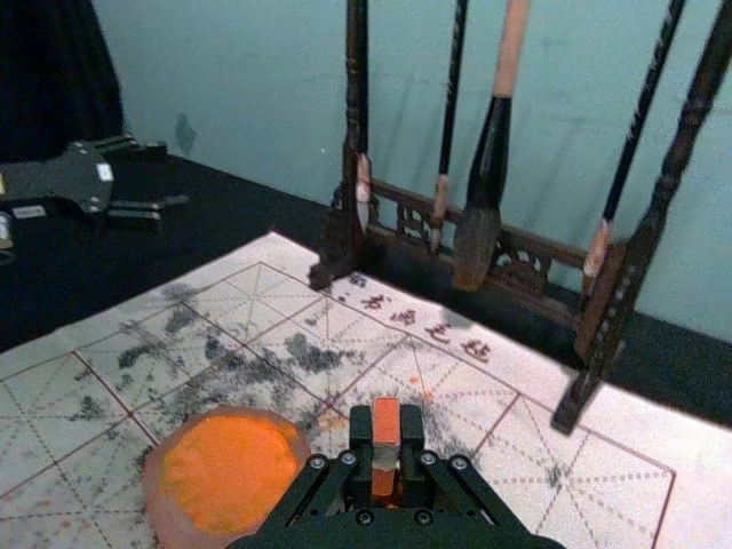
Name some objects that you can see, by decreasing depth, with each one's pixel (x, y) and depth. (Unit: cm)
wooden brush stand: [522, 261]; 33.2 cm
white calligraphy felt mat: [82, 405]; 32.1 cm
calligraphy brush: [478, 229]; 31.3 cm
calligraphy brush: [594, 261]; 28.0 cm
orange paint dish: [214, 480]; 25.3 cm

